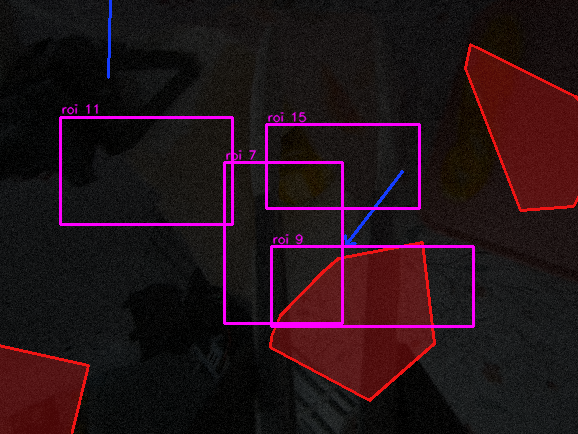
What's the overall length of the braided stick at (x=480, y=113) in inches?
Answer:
7.8 inches
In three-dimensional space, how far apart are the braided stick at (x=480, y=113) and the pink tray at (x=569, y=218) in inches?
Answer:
5.0 inches
